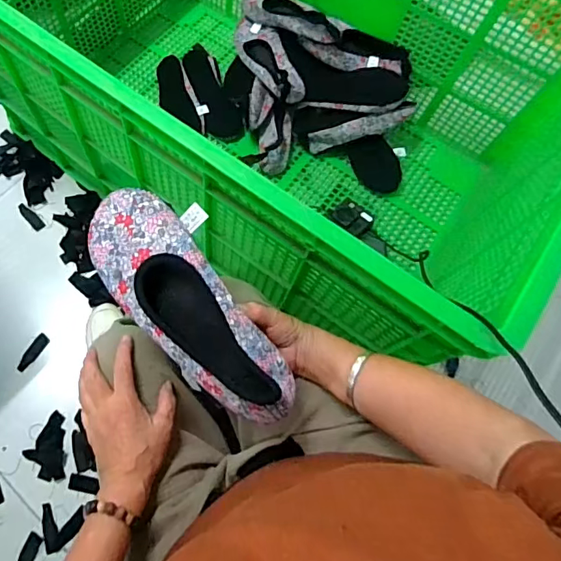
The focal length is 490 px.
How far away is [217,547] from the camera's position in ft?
1.127

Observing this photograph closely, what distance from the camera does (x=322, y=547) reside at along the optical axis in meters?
0.315

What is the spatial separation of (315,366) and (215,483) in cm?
16.2

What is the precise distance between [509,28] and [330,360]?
783mm

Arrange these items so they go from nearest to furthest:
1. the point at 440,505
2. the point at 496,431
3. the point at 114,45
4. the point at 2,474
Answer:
1. the point at 440,505
2. the point at 496,431
3. the point at 2,474
4. the point at 114,45

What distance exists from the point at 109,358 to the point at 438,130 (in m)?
0.985

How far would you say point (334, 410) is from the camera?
55.6cm

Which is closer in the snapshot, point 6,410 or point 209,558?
point 209,558

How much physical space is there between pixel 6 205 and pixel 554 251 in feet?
3.350

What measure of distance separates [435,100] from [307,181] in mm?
350

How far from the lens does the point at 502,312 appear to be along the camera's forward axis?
591 millimetres

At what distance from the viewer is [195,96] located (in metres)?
1.145

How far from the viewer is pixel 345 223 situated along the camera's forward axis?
1.085 meters

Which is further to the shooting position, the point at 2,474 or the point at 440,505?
the point at 2,474

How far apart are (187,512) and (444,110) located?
101.1 cm

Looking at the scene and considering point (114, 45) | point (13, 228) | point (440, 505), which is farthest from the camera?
point (114, 45)

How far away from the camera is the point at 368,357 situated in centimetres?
53.1

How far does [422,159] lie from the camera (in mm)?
1226

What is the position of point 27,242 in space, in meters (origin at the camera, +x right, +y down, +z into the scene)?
(-0.556, -0.085, 1.014)

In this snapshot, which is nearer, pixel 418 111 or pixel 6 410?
pixel 6 410

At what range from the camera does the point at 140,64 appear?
3.937ft

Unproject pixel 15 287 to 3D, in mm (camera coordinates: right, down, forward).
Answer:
(-562, 13, 989)

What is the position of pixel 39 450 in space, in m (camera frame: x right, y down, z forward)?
(-0.445, 0.301, 0.910)
